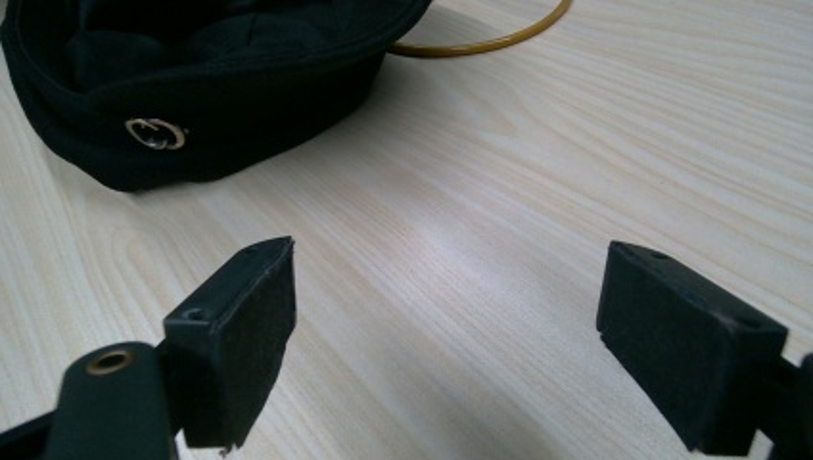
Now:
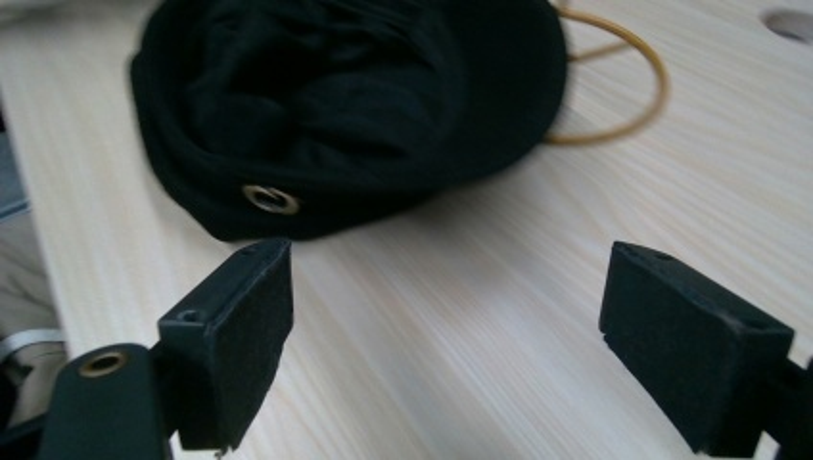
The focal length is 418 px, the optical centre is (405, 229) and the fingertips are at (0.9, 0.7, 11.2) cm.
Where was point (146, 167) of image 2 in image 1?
[34, 134]
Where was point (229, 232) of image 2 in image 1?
[126, 183]
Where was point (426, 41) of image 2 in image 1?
out of view
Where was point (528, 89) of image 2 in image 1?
out of view
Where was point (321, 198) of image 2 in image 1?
[206, 121]
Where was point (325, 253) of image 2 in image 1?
[230, 189]
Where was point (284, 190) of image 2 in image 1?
[168, 120]
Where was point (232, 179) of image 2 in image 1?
[112, 115]
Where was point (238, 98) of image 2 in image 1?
[107, 34]
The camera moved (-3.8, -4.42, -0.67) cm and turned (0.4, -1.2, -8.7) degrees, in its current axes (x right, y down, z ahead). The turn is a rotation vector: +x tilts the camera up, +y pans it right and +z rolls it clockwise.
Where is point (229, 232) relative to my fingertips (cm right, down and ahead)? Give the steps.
Same point in image 1: (126, 183)
Lens distortion: small
Without the rotation = (126, 183) rotated by (-0.4, 1.2, 8.7) degrees = (148, 146)
Disparity in y = 146 − 232 = -86 px
Pixels from centre = 146 − 229 = -83 px
Depth = (focal length × move down − pixels from centre × move ahead) / disparity = (418 × (-4.42) − (-83) × (-0.67)) / (-86) = (-1847.56 − 55.61) / (-86) = -1903.17 / (-86) = 22.1 cm
Right of the camera = (x − centre x) × depth / focal length = (229 − 405) × 22.1 / 418 = -9.3 cm
Down from the camera = (y − centre y) × depth / focal length = (232 − 229) × 22.1 / 418 = 0.2 cm
Offset = (right, down, depth) − fingertips = (-9.3, 0.2, 22.1) − (0.9, 0.7, 11.2) = (-10.2, -0.5, 10.9) cm
Would closing now pinch that exact spot? no
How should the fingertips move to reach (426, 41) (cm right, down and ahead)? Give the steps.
Same point in image 1: out of view, so can't triangulate
Estimated depth ≈ 26.5 cm
Right of the camera = (x − centre x) × depth / focal length = (426 − 405) × 26.5 / 418 = 1.3 cm
Down from the camera = (y − centre y) × depth / focal length = (41 − 229) × 26.5 / 418 = -11.9 cm
Offset = (right, down, depth) − fingertips = (1.3, -11.9, 26.5) − (0.9, 0.7, 11.2) = (0.4, -12.6, 15.3) cm
Would closing now pinch that exact spot? no
